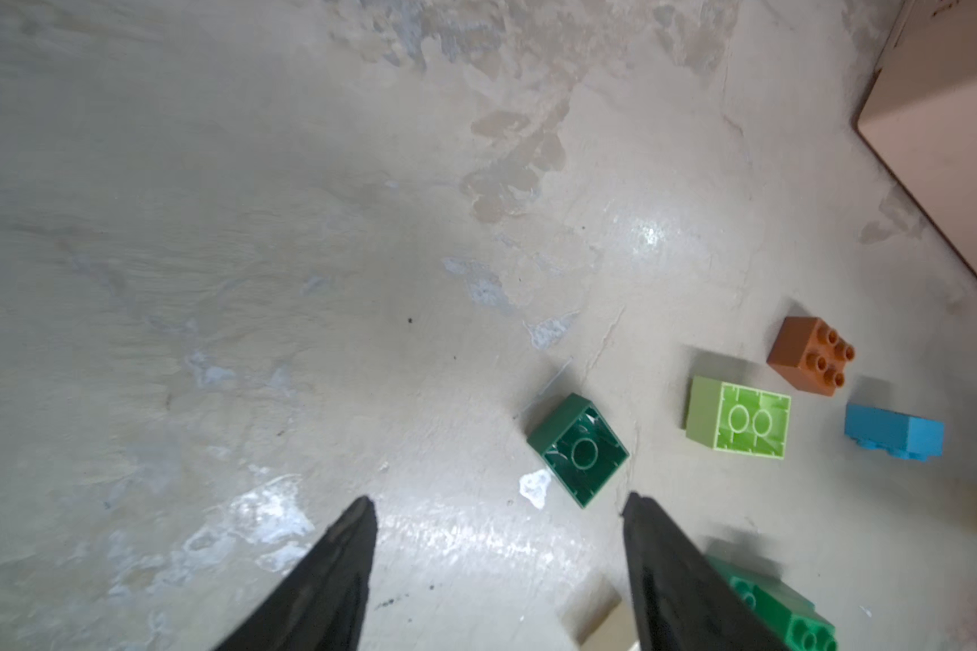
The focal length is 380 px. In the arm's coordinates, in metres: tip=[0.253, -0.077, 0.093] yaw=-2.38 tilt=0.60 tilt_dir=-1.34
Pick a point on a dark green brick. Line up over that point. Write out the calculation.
Dark green brick: at (578, 450)
Going straight down, the gripper lands at: (452, 430)
Error right in the image: about 0.054 m
Error up in the image: about -0.010 m
Image right, in the arm's axes = (cos(yaw), sin(yaw)) = (cos(-2.38), sin(-2.38)) = (-0.724, -0.690)
Image up, in the arm's axes = (-sin(yaw), cos(yaw)) = (0.690, -0.724)
Move = error right * image right + error up * image up = 0.054 * (-0.724, -0.690) + (-0.010) * (0.690, -0.724) = (-0.046, -0.030) m
Goal = tip + move = (0.253, -0.077) + (-0.046, -0.030) = (0.207, -0.107) m
Length of the move = sqrt((-0.046)^2 + (-0.030)^2) = 0.055 m
Lined up before the move (within 0.02 m)? 0.055 >= 0.02, so no
